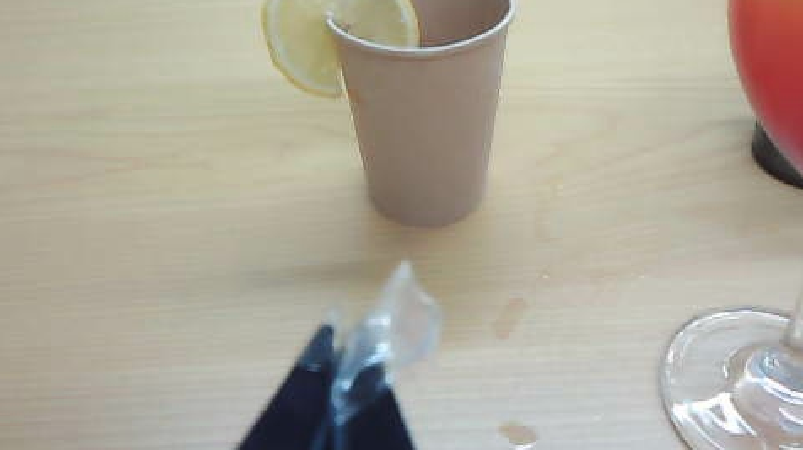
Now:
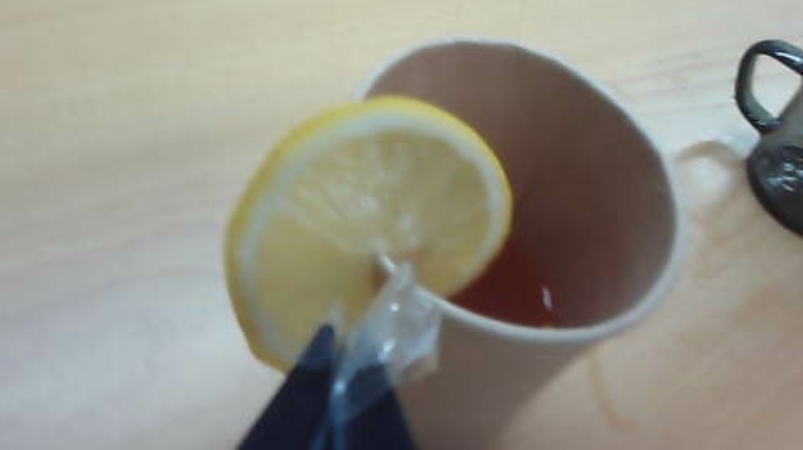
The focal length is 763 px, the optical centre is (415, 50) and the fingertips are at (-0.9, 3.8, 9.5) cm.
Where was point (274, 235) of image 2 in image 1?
[283, 4]
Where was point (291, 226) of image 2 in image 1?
[292, 2]
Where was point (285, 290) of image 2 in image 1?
[292, 34]
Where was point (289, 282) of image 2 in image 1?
[289, 28]
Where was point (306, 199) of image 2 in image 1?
out of view
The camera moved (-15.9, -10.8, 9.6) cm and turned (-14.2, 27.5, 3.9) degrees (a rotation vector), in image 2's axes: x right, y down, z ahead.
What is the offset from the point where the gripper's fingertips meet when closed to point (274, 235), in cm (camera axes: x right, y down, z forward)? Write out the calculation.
Same point in image 1: (283, 4)
Lens distortion: small
With the camera's turn undone = (283, 4) rotated by (14.2, -27.5, -3.9) degrees = (-202, -206)
Disparity in x = -202 - 274 = -476 px
Pixels from centre = -202 - 415 = -617 px
Depth = (focal length × move right - pixels from centre × move ahead) / disparity = (763 × (-15.9) - (-617) × 9.6) / (-476) = (-12131.7 - (-5923.2)) / (-476) = -6208.5 / (-476) = 13.0 cm
Right of the camera = (x - centre x) × depth / focal length = (274 - 415) × 13.0 / 763 = -2.4 cm
Down from the camera = (y - centre y) × depth / focal length = (235 - 50) × 13.0 / 763 = 3.2 cm
Offset = (right, down, depth) - fingertips = (-2.4, 3.2, 13.0) - (-0.9, 3.8, 9.5) = (-1.5, -0.6, 3.5) cm
Would closing now pinch that exact spot? no
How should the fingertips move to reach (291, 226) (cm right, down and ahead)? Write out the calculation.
Same point in image 1: (292, 2)
Lens distortion: small
With the camera's turn undone = (292, 2) rotated by (14.2, -27.5, -3.9) degrees = (-188, -209)
Disparity in x = -188 - 291 = -479 px
Pixels from centre = -188 - 415 = -603 px
Depth = (focal length × move right - pixels from centre × move ahead) / disparity = (763 × (-15.9) - (-603) × 9.6) / (-479) = (-12131.7 - (-5788.8)) / (-479) = -6342.9 / (-479) = 13.2 cm
Right of the camera = (x - centre x) × depth / focal length = (291 - 415) × 13.2 / 763 = -2.1 cm
Down from the camera = (y - centre y) × depth / focal length = (226 - 50) × 13.2 / 763 = 3.0 cm
Offset = (right, down, depth) - fingertips = (-2.1, 3.0, 13.2) - (-0.9, 3.8, 9.5) = (-1.2, -0.8, 3.7) cm
Would closing now pinch that exact spot? no
